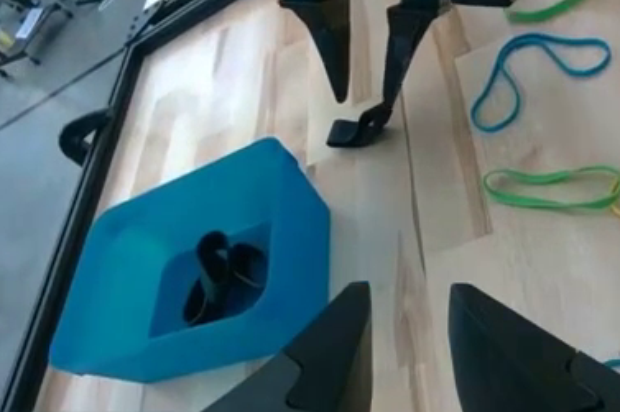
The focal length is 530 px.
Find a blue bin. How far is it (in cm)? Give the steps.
Pixel: (247, 197)
Endpoints: (53, 343), (327, 219)
Size in pixels = sqrt((327 - 53)^2 + (343 - 219)^2) = 301 px
Real size ≈ 20.0 cm
Depth = focal length * real size / size in pixels = 530 * 20.0 / 301 = 35.2 cm
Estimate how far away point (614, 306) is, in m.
0.249
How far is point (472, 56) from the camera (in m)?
0.384
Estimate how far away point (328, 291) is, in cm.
34.2
